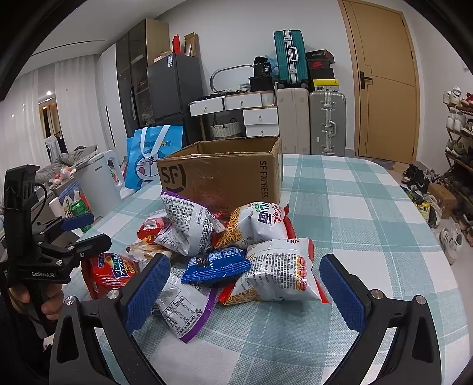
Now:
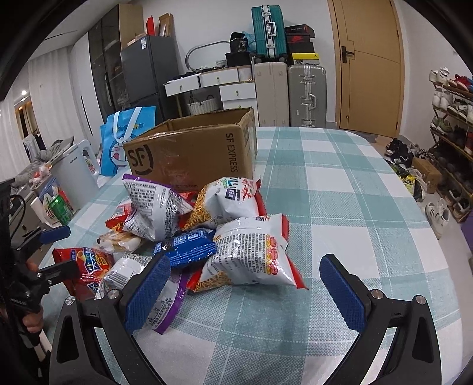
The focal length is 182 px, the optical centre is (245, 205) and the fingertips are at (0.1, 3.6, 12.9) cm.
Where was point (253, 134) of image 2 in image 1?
[281, 162]
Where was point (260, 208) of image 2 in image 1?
[289, 232]
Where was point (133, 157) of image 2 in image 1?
[165, 174]
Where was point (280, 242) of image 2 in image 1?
[308, 262]
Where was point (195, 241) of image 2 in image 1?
[231, 258]
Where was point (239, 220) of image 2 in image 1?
[272, 241]
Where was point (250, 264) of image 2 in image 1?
[281, 281]
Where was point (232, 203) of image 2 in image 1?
[264, 226]
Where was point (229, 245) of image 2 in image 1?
[263, 263]
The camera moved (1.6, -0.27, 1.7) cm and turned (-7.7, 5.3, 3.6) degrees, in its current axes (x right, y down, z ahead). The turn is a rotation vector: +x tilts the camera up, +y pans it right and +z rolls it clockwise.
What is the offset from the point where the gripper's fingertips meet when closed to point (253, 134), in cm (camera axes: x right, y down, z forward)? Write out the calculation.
Same point in image 1: (281, 162)
Lens distortion: small
With the camera's turn undone = (281, 162) rotated by (7.7, -5.3, -3.6) degrees = (261, 134)
Shift in x = 261 - 253 = 8 px, too small to triangulate
Depth by eye ~ 29.4 cm
Right of the camera ~ 1.4 cm
Down from the camera ~ -12.0 cm
From the fingertips = (right, down, depth) - fingertips = (1.4, -12.0, 29.4) - (0.1, 3.6, 12.9) = (1.3, -15.6, 16.5) cm
Between the fingers? no
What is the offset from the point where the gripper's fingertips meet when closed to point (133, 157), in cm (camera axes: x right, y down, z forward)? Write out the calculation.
Same point in image 1: (165, 174)
Lens distortion: too large to triangulate
Depth by eye ~ 24.2 cm
Right of the camera ~ -17.8 cm
Down from the camera ~ -7.6 cm
From the fingertips = (right, down, depth) - fingertips = (-17.8, -7.6, 24.2) - (0.1, 3.6, 12.9) = (-17.9, -11.2, 11.3) cm
Between the fingers? no
